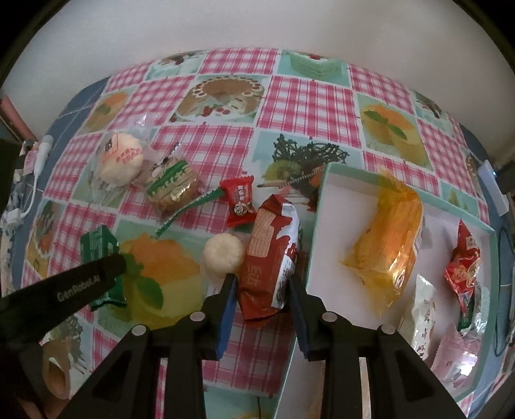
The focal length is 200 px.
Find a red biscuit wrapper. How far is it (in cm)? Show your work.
Pixel: (269, 261)
Edge pixels: (245, 255), (294, 269)
Apparent span = √((294 - 245)² + (269 - 255)²) = 51 px
Physical span ≈ 3.0 cm
Distance from the camera = focal length × physical span / apparent span = 200 × 3.0 / 51 = 11.8 cm
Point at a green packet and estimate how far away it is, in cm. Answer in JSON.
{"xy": [99, 243], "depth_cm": 12.7}
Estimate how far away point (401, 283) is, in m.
0.106
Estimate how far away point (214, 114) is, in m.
0.205
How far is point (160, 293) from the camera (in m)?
0.143
